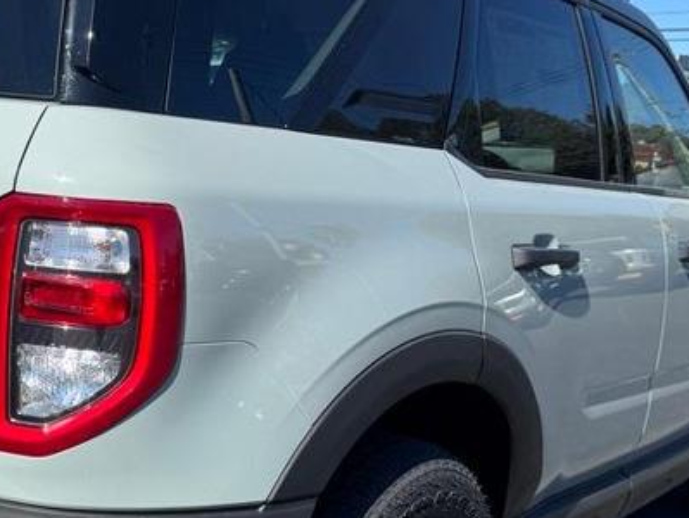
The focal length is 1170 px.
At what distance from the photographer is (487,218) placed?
2.60 metres

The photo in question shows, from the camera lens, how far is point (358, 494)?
7.37 feet

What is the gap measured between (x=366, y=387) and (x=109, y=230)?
613mm

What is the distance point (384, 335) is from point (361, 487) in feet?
1.01

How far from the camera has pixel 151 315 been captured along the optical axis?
1793 millimetres

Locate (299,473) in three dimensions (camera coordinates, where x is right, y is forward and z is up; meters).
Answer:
(-0.08, 2.02, -0.37)

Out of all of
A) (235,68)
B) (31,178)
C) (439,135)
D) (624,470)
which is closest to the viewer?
(31,178)

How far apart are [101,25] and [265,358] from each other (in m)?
0.62

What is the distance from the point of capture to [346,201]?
218 centimetres

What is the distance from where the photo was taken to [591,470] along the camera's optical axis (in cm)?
323

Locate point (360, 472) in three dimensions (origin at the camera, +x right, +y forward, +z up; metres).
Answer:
(0.03, 2.29, -0.42)

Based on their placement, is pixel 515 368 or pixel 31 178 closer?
pixel 31 178

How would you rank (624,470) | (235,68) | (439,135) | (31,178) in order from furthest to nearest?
(624,470), (439,135), (235,68), (31,178)

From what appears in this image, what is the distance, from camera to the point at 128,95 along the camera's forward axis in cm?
189

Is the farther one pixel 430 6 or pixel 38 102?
pixel 430 6

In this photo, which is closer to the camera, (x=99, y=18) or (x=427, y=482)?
(x=99, y=18)

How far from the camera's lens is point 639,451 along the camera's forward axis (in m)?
3.51

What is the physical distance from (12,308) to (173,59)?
511 millimetres

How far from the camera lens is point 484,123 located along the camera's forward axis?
279 cm

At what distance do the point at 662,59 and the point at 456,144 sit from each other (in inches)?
65.5

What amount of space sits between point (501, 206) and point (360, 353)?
69 centimetres

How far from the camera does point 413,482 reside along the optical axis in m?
2.35

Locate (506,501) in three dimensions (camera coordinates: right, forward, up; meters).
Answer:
(0.38, 2.81, -0.58)
